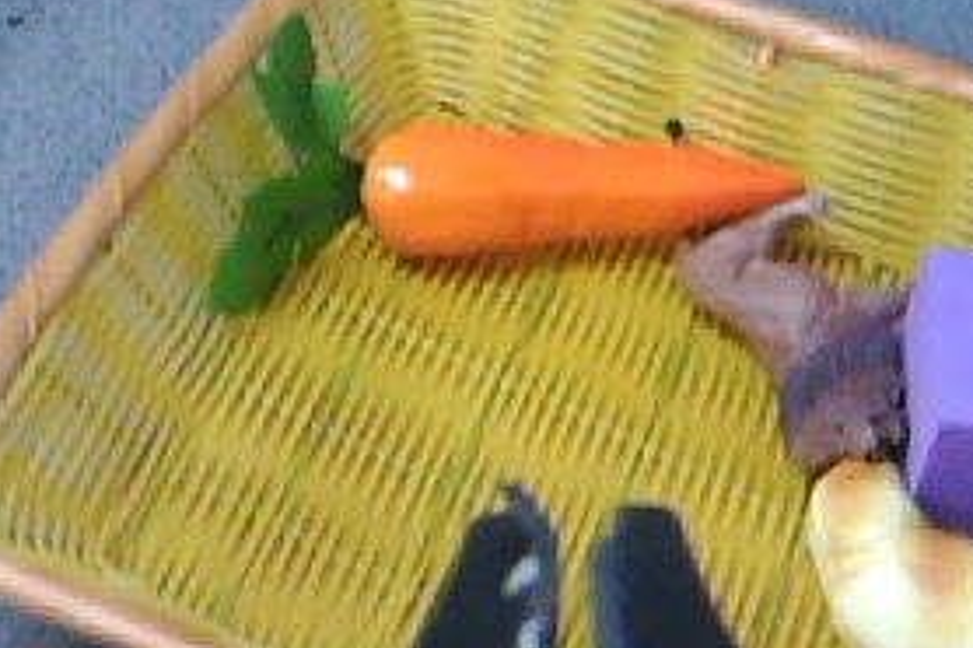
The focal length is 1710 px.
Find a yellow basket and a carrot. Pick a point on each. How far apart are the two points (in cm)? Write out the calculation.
Yellow basket: at (236, 499), depth ≈ 46.7 cm
Carrot: at (453, 187), depth ≈ 51.8 cm
Difference in the image plane ≈ 10.1 cm
Depth difference = 51.8 − 46.7 = 5.1 cm
Straight-line distance = √(difference in the image plane² + depth difference²) = √(10.1² + 5.1²) = 11.3 cm
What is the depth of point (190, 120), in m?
0.495
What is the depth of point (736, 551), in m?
0.478
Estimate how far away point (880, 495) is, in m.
0.461
